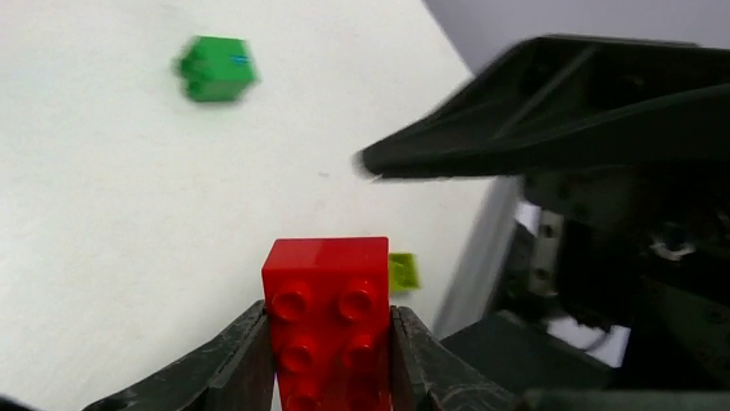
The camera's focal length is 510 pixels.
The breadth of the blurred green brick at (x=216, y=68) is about 5.2cm.
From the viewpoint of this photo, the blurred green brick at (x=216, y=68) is 33.6cm away.
